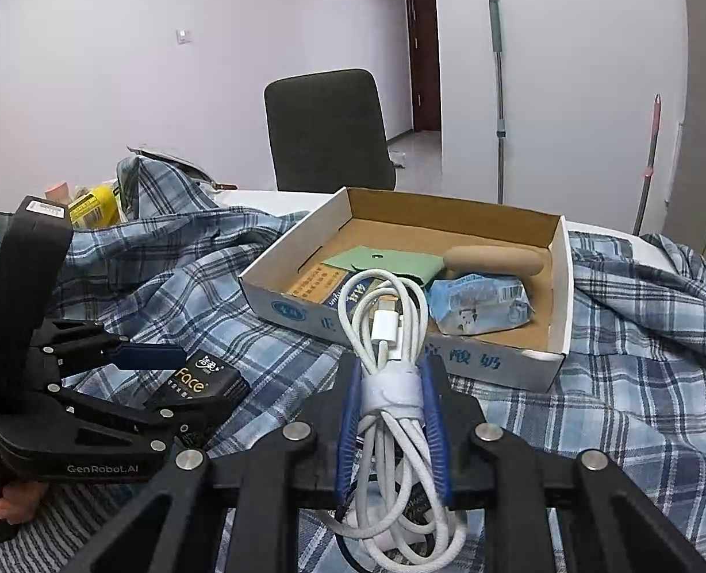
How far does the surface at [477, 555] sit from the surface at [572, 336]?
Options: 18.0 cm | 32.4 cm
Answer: 18.0 cm
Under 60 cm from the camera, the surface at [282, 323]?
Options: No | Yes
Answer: Yes
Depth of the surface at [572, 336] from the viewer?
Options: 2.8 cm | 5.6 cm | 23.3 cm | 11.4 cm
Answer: 23.3 cm
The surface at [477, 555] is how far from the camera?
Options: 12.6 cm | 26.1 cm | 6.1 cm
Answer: 12.6 cm
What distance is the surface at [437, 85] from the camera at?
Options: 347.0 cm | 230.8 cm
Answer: 347.0 cm
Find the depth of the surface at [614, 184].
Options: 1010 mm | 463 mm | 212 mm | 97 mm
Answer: 1010 mm
